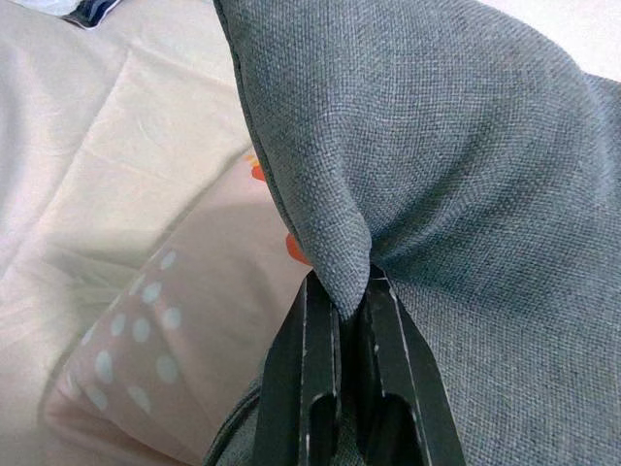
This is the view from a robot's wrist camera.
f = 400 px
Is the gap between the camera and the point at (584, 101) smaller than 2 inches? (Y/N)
N
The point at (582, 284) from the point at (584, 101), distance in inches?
About 1.7 inches, straight-line.
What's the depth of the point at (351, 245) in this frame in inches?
It's roughly 3.2 inches from the lens.
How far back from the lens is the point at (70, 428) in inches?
About 9.8 inches.
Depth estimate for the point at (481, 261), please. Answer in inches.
3.7 inches from the camera.
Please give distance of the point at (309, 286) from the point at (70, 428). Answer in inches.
Roughly 9.9 inches.
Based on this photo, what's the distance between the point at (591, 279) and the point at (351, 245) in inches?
It's about 2.4 inches.
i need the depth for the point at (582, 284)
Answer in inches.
That's 3.7 inches.
